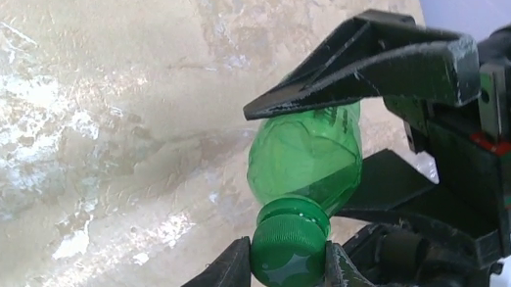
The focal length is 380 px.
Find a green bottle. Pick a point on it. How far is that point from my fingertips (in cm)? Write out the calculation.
Where the fingertips would meet: at (286, 247), depth ≈ 14.8 cm
Green bottle: at (304, 168), depth ≈ 17.9 cm
Ahead = object depth − fingertip depth = 17.9 − 14.8 = 3.1 cm
Right of the fingertips ≈ 0.7 cm
Down from the fingertips ≈ -3.2 cm
Straight-line distance = √(ahead² + right² + down²) = √(3.1² + 0.7² + (-3.2)²) = 4.5 cm
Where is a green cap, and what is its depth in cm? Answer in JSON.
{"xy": [292, 232], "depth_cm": 13.6}
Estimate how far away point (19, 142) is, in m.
0.24
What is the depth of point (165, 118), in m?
0.30
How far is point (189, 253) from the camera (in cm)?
31.6
